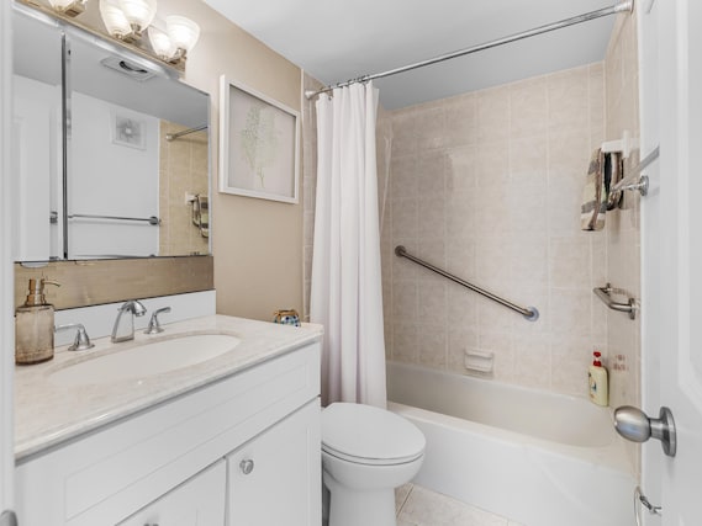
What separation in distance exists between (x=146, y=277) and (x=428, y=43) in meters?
1.69

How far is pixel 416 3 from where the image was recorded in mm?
1449

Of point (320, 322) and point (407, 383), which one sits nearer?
point (320, 322)

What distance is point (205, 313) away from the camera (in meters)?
1.44

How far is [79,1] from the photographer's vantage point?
105cm

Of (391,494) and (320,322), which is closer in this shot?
(391,494)

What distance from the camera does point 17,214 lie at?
3.05ft

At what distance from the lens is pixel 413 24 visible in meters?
1.58

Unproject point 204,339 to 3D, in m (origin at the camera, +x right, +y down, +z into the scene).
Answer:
(-0.51, 0.27, 1.19)

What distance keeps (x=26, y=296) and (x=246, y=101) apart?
115 centimetres

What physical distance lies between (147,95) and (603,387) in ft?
8.29

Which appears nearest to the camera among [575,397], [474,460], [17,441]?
[17,441]

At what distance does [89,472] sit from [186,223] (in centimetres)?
98

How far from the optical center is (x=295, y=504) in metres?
1.06

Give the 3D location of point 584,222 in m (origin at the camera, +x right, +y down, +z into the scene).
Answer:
(1.11, -0.19, 1.67)

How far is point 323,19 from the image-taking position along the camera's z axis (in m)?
1.54

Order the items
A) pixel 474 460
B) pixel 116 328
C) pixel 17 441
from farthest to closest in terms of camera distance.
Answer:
pixel 474 460, pixel 116 328, pixel 17 441

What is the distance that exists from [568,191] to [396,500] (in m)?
1.91

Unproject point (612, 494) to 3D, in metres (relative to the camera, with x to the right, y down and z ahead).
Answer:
(1.01, 0.90, 1.36)

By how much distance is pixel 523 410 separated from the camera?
83.8 inches

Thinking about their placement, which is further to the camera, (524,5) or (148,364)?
(524,5)

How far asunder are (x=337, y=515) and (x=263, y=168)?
60.9 inches

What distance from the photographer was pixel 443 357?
7.92ft
